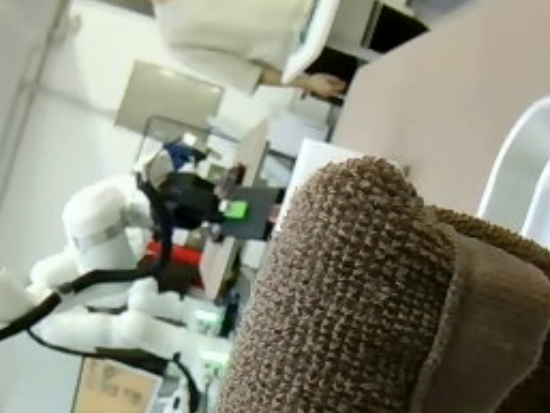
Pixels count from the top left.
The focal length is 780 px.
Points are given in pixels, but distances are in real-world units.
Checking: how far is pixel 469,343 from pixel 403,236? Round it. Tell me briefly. About 0.02 meters.
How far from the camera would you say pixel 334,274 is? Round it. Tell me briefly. About 0.10 meters from the camera.
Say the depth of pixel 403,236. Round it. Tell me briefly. Somewhere near 0.10 meters.
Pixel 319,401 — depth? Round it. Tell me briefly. It's 0.10 meters away.
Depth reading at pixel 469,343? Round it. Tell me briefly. Depth: 0.10 meters.
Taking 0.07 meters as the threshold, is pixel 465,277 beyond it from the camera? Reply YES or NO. YES
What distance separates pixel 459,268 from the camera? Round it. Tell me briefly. Somewhere near 0.10 meters.
